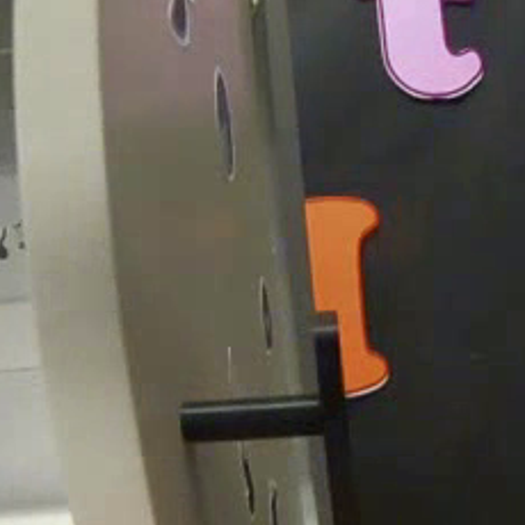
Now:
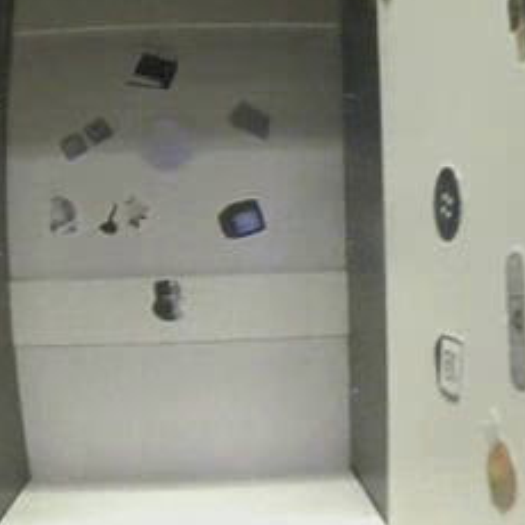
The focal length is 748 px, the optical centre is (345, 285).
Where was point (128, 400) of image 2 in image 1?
[34, 423]
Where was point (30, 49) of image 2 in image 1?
out of view
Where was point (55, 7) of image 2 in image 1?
out of view
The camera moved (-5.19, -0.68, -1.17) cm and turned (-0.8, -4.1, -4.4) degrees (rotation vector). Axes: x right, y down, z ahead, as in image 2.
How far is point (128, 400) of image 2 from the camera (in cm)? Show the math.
Same point in image 1: (34, 423)
Lens distortion: too large to triangulate
Estimated depth ≈ 70.8 cm
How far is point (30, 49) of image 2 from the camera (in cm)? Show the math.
Same point in image 1: out of view, so can't triangulate
Estimated depth ≈ 68.5 cm
